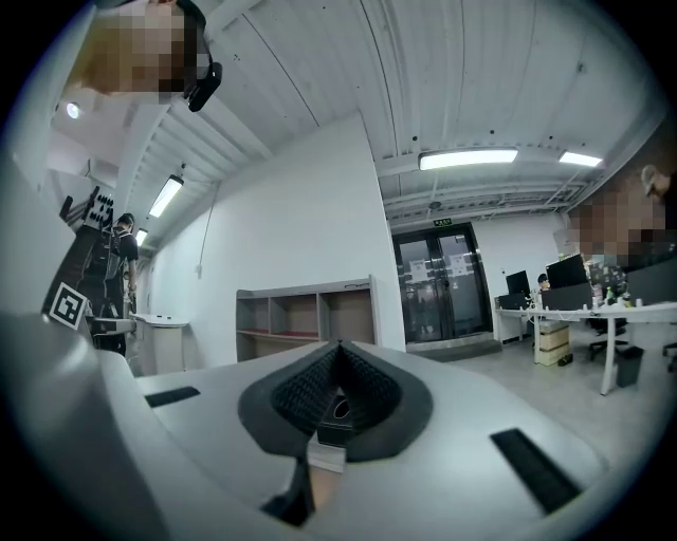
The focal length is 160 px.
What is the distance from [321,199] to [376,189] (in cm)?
37.7

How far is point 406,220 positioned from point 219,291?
3404mm

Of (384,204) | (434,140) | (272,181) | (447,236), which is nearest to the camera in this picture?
(272,181)

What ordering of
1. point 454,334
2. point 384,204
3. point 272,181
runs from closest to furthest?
point 272,181 < point 384,204 < point 454,334

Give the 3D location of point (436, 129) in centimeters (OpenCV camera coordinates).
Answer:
(109.1, -154.2, 135.2)

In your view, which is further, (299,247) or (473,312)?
(473,312)

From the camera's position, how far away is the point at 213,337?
115.3 cm

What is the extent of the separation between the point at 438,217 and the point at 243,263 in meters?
3.336

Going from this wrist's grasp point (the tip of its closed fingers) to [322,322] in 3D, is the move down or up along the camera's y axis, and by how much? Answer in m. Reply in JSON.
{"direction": "down", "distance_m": 0.233}

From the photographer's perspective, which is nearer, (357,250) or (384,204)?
(357,250)

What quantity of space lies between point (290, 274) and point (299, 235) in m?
0.267

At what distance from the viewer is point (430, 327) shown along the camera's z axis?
3003 mm

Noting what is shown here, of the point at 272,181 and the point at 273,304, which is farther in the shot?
the point at 272,181

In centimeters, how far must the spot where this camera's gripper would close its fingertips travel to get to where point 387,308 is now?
71.1

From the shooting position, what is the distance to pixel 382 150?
5.656 feet

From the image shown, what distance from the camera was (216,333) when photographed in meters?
1.144

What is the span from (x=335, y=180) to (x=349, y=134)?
534 millimetres

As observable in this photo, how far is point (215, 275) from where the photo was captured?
4.295ft

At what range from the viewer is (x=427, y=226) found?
335.2 cm

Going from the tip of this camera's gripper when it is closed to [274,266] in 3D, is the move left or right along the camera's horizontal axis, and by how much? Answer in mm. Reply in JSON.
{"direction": "left", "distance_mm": 456}

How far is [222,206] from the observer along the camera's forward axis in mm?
1583

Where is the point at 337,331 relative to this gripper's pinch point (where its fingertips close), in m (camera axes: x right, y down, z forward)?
(-0.012, 0.310, 0.701)

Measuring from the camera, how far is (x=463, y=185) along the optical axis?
208.0cm

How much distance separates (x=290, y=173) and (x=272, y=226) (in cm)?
51.7

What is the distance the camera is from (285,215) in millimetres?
1135

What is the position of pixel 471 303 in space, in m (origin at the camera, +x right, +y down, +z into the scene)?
(2.777, 0.877, 2.814)

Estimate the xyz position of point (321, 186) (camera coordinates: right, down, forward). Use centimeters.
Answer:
(-14.9, -55.6, 108.7)
